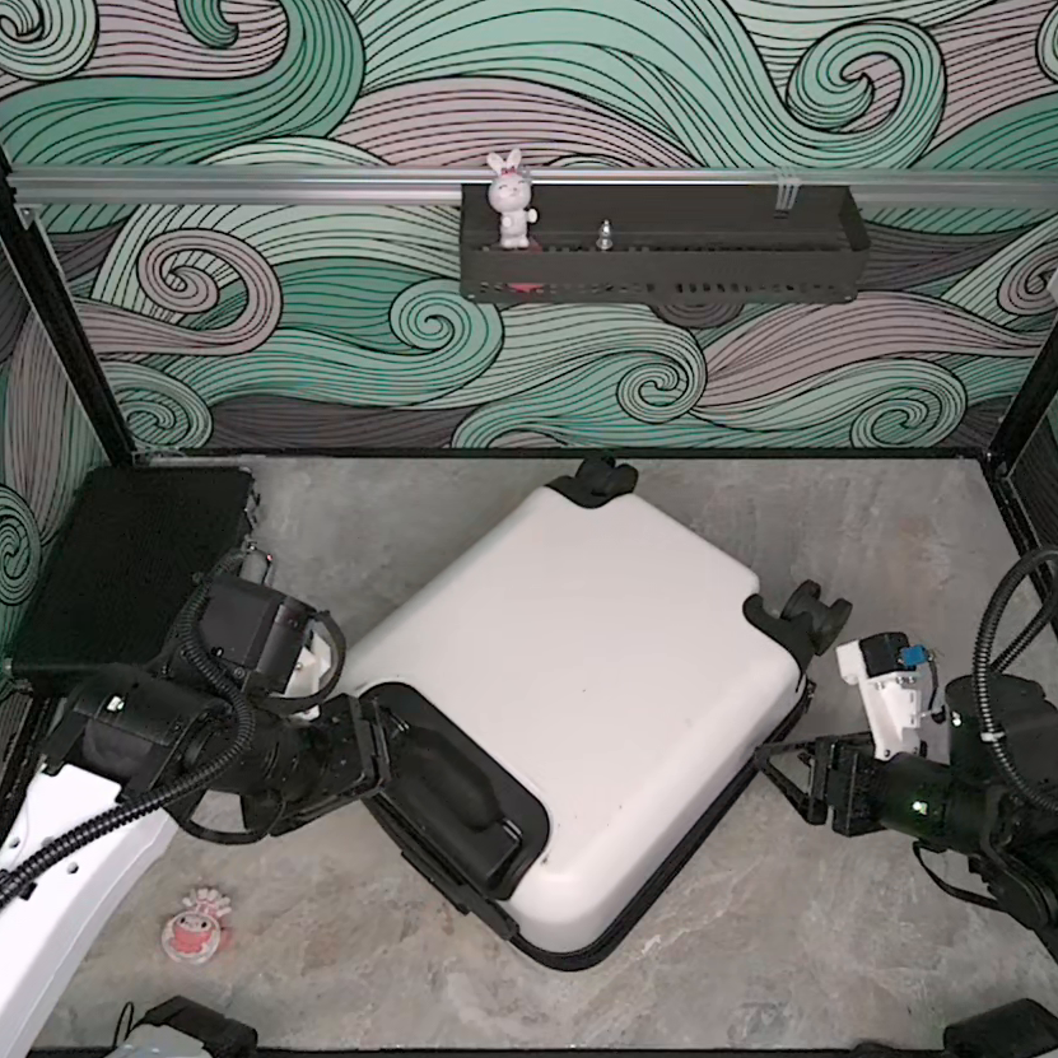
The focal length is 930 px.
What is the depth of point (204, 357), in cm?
116.7
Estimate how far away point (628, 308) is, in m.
1.156
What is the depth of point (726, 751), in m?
0.749
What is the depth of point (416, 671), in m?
0.793
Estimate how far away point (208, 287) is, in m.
1.093
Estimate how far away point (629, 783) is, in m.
0.713
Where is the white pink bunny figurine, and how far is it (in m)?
(509, 187), 0.901 m
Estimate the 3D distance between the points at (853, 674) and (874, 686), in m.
0.017
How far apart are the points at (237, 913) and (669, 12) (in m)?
0.922
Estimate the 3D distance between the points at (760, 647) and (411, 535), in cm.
51.4
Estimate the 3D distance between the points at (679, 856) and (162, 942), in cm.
45.7
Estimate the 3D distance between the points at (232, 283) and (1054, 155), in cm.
90.8
